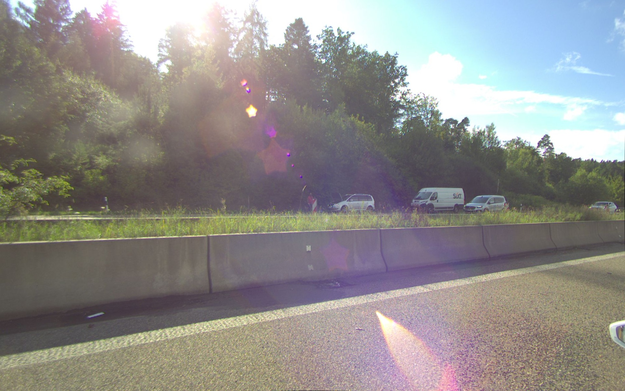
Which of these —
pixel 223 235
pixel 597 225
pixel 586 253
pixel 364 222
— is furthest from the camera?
pixel 597 225

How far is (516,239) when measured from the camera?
9.24m

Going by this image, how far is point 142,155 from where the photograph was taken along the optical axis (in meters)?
26.0

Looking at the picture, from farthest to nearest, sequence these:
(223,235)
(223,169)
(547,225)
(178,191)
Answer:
(223,169), (178,191), (547,225), (223,235)

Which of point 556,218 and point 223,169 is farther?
point 223,169

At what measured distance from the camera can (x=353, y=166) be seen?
114 feet

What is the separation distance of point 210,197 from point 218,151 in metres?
4.15

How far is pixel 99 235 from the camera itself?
4.41 metres

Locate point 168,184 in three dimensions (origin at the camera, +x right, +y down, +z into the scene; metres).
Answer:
(-11.70, -1.01, 25.69)

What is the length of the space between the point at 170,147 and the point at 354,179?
56.6ft

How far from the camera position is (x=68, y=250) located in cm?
406

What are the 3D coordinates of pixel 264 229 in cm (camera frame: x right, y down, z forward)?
(-87, 52, 550)

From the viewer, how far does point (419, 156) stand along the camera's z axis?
122 feet

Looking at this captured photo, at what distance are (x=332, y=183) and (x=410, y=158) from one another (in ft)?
38.0

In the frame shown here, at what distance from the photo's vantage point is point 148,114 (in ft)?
82.5

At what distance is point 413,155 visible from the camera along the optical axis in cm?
3778

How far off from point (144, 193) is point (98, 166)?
410 cm

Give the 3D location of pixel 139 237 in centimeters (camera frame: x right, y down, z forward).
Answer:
(-247, 54, 450)

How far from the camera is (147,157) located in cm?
2546

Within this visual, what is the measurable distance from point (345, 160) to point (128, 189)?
60.3 ft

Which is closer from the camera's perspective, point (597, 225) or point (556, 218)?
point (556, 218)

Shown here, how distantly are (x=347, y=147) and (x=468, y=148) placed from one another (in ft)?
170

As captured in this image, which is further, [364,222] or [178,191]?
[178,191]
